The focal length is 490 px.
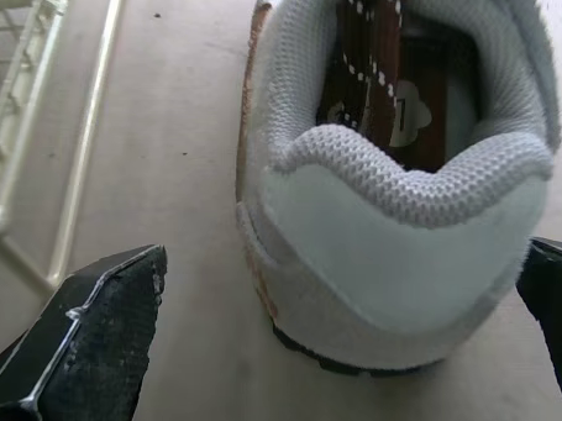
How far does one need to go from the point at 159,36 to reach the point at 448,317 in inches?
5.70

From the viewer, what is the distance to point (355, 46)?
0.087 meters

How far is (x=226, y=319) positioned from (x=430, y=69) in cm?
7.4

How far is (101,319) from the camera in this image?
7.4cm

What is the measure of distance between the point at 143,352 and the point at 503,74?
0.272 ft

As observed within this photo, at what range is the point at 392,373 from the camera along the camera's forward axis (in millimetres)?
108

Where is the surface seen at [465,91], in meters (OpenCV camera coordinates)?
(0.037, -0.024, 0.095)

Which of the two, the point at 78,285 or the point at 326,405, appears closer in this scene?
the point at 78,285

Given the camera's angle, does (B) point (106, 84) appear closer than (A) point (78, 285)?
No

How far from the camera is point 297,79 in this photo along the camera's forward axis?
90 mm

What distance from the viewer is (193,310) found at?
0.119 metres

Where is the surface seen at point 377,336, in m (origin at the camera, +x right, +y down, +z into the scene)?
(0.017, 0.022, 0.083)

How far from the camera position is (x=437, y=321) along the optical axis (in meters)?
0.082

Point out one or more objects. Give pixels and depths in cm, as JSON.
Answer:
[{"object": "small white shoe", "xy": [395, 193], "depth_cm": 6.8}]

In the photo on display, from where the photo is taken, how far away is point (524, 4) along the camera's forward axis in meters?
0.083

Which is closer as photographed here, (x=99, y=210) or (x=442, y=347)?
(x=442, y=347)

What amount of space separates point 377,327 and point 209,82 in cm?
11.3

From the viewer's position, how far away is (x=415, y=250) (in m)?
0.072
